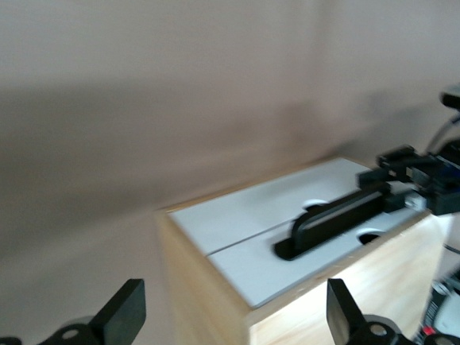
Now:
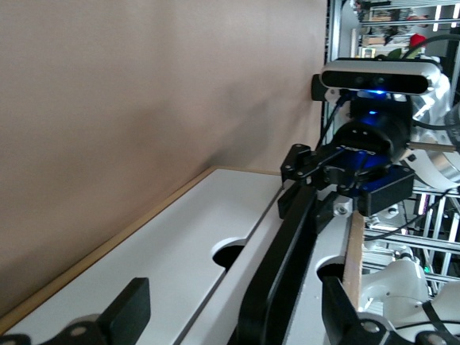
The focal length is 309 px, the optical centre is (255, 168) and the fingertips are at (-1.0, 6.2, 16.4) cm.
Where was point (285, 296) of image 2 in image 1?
[325, 232]
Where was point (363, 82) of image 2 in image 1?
out of view
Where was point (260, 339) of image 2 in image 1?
[296, 238]
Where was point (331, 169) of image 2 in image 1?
[415, 170]
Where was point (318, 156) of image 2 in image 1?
[413, 158]
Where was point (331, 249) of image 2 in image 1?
[380, 226]
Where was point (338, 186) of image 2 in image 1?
[416, 185]
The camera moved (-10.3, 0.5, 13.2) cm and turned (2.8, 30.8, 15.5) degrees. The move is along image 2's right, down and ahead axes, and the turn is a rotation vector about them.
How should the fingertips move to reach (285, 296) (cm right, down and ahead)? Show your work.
Same point in image 1: (325, 232)
Lens distortion: small
Corrected for the turn = (325, 232) rotated by (-2.8, -30.8, -15.5) degrees = (174, 250)
Disparity in x = 174 - 285 = -111 px
Pixels from centre = 174 - 255 = -81 px
Depth = (focal length * move right - pixels from centre * move ahead) / disparity = (309 * (-10.3) - (-81) * 13.2) / (-111) = (-3182.7 - (-1069.2)) / (-111) = -2113.5 / (-111) = 19.0 cm
Right of the camera = (x - centre x) * depth / focal length = (285 - 255) * 19.0 / 309 = 1.8 cm
Down from the camera = (y - centre y) * depth / focal length = (296 - 168) * 19.0 / 309 = 7.9 cm
From the fingertips = (right, down, depth) - fingertips = (1.8, 7.9, 19.0) - (-1.0, 6.2, 16.4) = (2.8, 1.7, 2.6) cm
If I closed now, would that point be between the fingertips? no
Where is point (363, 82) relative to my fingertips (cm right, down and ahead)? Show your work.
Same point in image 1: out of view, so can't triangulate
Estimated depth ~ 32.9 cm
Right of the camera = (x - centre x) * depth / focal length = (363 - 255) * 32.9 / 309 = 11.5 cm
Down from the camera = (y - centre y) * depth / focal length = (82 - 168) * 32.9 / 309 = -9.2 cm
From the fingertips = (right, down, depth) - fingertips = (11.5, -9.2, 32.9) - (-1.0, 6.2, 16.4) = (12.5, -15.4, 16.5) cm
If I closed now, would that point be between the fingertips? no
